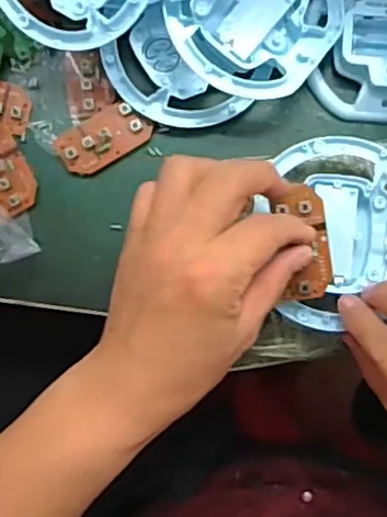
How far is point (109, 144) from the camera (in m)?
0.392
